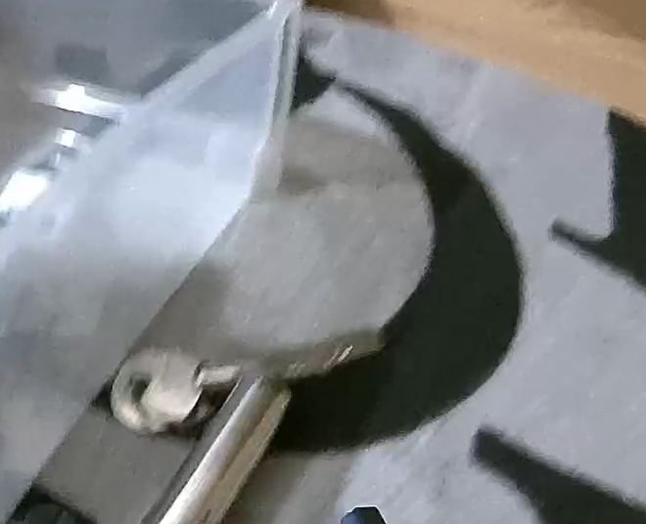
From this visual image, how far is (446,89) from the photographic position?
1.011 feet

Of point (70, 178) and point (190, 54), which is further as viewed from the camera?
point (190, 54)

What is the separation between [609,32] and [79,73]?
318 millimetres

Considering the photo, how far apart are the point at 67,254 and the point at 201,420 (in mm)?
63

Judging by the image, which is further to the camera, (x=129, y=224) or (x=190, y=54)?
(x=190, y=54)

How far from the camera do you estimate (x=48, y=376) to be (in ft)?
0.408

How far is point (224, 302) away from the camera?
185mm

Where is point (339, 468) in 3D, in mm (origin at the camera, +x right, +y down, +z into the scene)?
(5, 53, 151)

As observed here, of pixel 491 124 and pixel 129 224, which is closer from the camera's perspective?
pixel 129 224

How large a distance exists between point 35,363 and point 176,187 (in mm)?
62

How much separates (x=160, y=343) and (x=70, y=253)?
61mm

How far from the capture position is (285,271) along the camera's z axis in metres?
0.198

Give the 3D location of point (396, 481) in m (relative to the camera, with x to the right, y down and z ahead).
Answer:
(0.021, 0.056, 0.151)

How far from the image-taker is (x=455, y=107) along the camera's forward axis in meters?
0.296

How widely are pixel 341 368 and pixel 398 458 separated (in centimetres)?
3.2

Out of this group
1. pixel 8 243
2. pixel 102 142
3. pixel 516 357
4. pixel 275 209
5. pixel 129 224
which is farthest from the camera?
pixel 275 209

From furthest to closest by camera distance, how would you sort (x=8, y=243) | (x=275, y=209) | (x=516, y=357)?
(x=275, y=209) > (x=516, y=357) > (x=8, y=243)

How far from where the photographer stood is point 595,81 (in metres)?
0.367

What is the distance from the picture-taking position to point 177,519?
0.126 m

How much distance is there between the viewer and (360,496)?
0.146 m

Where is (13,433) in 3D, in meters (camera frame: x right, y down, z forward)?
(-0.067, 0.036, 0.115)

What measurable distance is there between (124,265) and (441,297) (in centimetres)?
10.6

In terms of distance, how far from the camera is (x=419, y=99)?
0.969 feet
